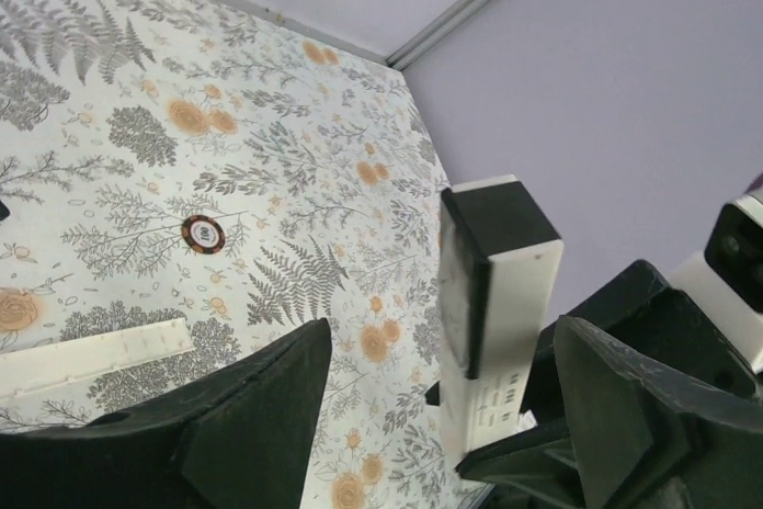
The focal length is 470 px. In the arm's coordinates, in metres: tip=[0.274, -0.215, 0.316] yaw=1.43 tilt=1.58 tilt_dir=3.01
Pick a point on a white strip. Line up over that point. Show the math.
White strip: at (24, 372)
Going straight down, the gripper lands at: (444, 327)
Error right in the picture: about -0.058 m
Error up in the picture: about 0.059 m, ignoring height (the point only appears below the landing spot because of the viewpoint)
Picture right, in the arm's axes = (cos(yaw), sin(yaw)) = (cos(1.43), sin(1.43)) = (0.140, 0.990)
Picture up, in the arm's axes = (-sin(yaw), cos(yaw)) = (-0.990, 0.140)
Move = error right * picture right + error up * picture up = -0.058 * (0.140, 0.990) + 0.059 * (-0.990, 0.140) = (-0.067, -0.049) m
New position = tip + move = (0.274, -0.215) + (-0.067, -0.049) = (0.207, -0.264) m
Length of the move = sqrt((-0.067)^2 + (-0.049)^2) = 0.083 m
Lined up before moving (within 0.02 m)? 0.083 >= 0.02, so no
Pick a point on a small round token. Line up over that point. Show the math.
Small round token: at (202, 233)
Going straight down, the gripper lands at: (444, 327)
Error right in the picture: about -0.001 m
Error up in the picture: about 0.225 m
Picture right, in the arm's axes = (cos(yaw), sin(yaw)) = (cos(1.43), sin(1.43)) = (0.140, 0.990)
Picture up, in the arm's axes = (-sin(yaw), cos(yaw)) = (-0.990, 0.140)
Move = error right * picture right + error up * picture up = -0.001 * (0.140, 0.990) + 0.225 * (-0.990, 0.140) = (-0.223, 0.031) m
New position = tip + move = (0.274, -0.215) + (-0.223, 0.031) = (0.051, -0.184) m
Length of the move = sqrt((-0.223)^2 + 0.031^2) = 0.225 m
Lined up before moving (within 0.02 m)? 0.225 >= 0.02, so no
